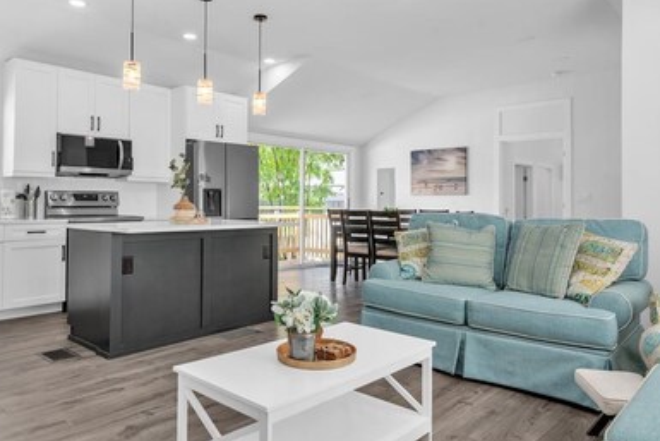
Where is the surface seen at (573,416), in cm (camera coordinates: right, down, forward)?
(124, 98, 271)

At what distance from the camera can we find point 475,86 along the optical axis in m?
7.49

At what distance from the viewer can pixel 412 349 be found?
232cm

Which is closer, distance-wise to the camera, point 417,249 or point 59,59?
point 417,249

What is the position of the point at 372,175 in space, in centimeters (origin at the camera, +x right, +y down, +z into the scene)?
(76, -81, 911)

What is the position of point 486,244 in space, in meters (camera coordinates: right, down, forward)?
(1.04, 0.15, 3.46)

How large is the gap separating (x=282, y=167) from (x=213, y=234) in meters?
4.29

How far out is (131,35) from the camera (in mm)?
4721

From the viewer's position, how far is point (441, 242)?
141 inches

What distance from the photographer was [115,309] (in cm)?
349

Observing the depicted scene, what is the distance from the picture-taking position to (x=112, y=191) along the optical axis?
5.56m

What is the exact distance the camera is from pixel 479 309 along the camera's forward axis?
3.11 metres

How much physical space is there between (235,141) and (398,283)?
347 cm

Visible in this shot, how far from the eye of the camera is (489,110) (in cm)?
763

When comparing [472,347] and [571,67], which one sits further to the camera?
[571,67]

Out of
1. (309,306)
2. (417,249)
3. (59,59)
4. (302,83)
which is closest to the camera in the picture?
(309,306)

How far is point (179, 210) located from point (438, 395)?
2.33 metres

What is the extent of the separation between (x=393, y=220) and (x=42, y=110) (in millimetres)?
3739

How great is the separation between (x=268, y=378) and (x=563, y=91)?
253 inches

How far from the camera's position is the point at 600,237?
10.4ft

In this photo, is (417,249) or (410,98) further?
(410,98)

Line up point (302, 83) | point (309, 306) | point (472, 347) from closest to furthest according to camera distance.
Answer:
point (309, 306), point (472, 347), point (302, 83)

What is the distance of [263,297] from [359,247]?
2057mm
